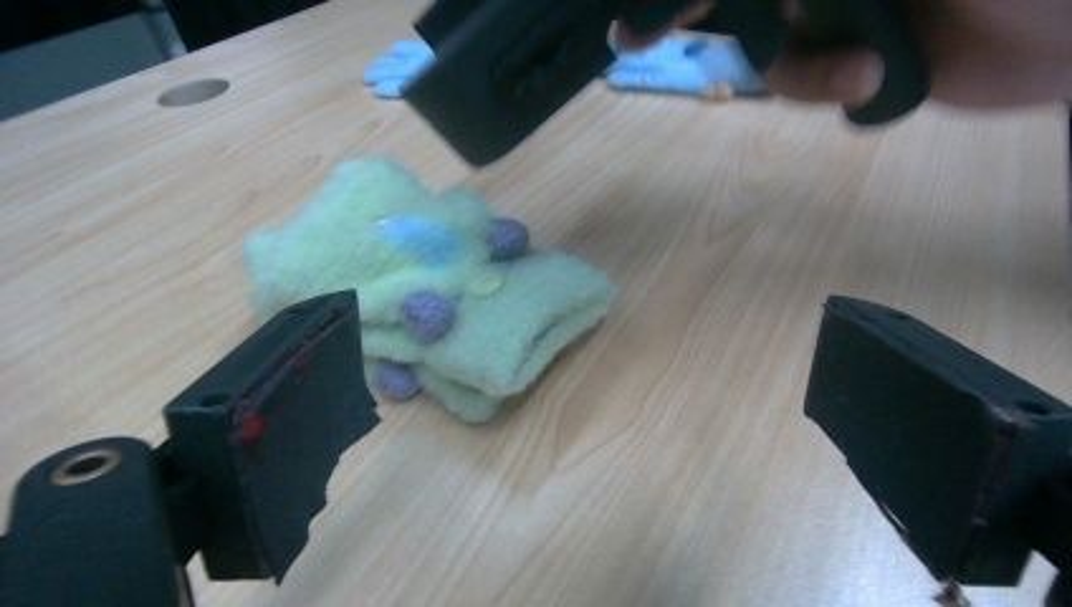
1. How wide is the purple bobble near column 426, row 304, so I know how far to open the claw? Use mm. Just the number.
15
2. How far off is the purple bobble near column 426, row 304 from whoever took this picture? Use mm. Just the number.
163
